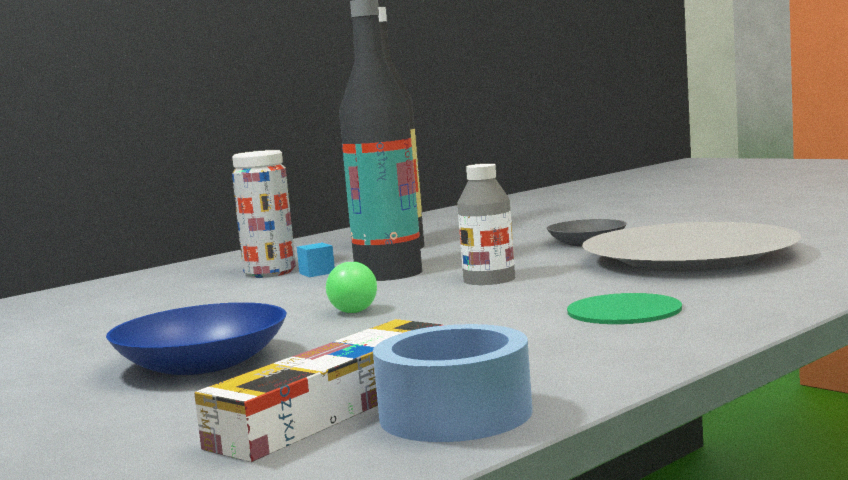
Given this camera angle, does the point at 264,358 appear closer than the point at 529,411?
No

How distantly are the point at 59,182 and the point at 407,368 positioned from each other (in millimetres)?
775

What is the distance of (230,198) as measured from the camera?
1.434m

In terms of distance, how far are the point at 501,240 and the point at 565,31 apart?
0.880 meters

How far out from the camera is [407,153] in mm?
1149

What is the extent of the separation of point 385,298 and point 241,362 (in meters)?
0.229

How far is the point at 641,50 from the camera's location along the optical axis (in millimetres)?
2011

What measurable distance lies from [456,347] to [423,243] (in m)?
0.624

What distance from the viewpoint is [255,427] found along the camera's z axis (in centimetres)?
63.9

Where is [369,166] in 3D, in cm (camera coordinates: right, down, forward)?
(-5.8, -7.9, 113.3)

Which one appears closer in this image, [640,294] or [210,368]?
[210,368]

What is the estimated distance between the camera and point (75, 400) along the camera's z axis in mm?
800

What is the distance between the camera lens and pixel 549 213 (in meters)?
1.541

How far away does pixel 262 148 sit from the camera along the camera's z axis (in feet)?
4.798

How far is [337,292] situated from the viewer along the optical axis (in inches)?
38.92

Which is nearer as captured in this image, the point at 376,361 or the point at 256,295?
the point at 376,361

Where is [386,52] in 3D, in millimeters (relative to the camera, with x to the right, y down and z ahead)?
(-46, -231, 1304)
